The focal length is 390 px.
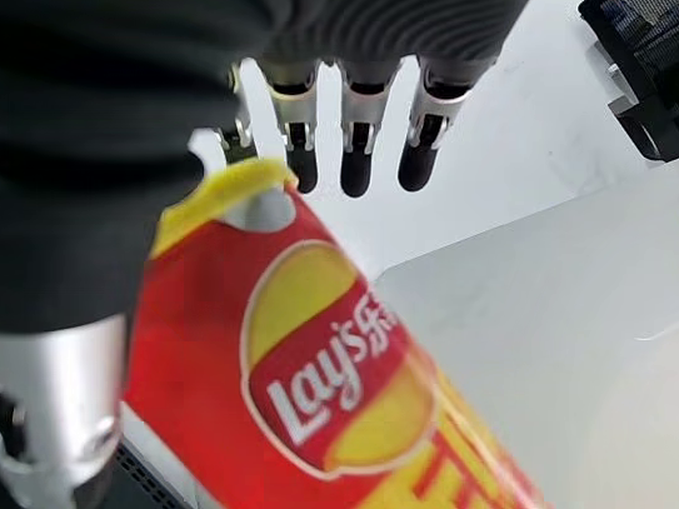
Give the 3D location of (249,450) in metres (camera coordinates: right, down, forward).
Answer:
(-0.019, 0.042, 0.084)

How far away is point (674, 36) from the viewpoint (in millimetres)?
825

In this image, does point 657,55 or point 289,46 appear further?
point 657,55

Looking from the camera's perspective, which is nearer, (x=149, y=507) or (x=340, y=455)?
(x=340, y=455)

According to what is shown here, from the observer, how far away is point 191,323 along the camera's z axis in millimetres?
84

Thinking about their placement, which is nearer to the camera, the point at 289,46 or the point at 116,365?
the point at 116,365

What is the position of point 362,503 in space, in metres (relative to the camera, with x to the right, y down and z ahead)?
(0.005, 0.054, 0.086)

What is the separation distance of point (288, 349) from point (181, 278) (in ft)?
0.092

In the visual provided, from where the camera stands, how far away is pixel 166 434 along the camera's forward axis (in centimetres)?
8.4

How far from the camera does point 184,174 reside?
6.0 cm

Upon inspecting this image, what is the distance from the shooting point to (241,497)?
84 mm

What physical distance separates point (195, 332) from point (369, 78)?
93 mm

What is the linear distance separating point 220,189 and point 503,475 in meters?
0.096

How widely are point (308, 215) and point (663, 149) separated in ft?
3.407

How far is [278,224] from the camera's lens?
91 mm

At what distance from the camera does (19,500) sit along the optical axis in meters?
0.068

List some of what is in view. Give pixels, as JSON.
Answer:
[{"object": "can", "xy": [344, 417]}]

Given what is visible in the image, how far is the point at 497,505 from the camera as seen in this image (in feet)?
0.308
